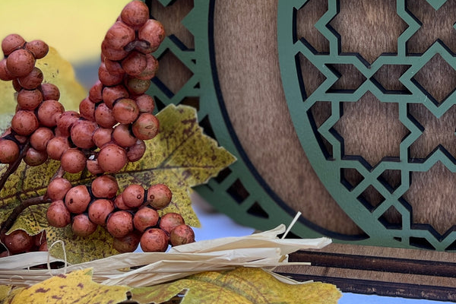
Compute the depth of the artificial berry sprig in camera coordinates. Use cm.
40.7
